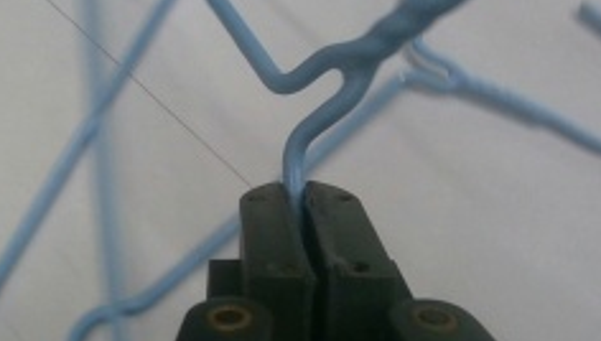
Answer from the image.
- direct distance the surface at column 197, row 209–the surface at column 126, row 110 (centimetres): 4.9
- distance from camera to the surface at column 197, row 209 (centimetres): 19.3
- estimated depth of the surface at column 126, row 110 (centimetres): 20.5
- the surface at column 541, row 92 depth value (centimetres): 22.2
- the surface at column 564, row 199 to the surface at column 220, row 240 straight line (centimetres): 12.2
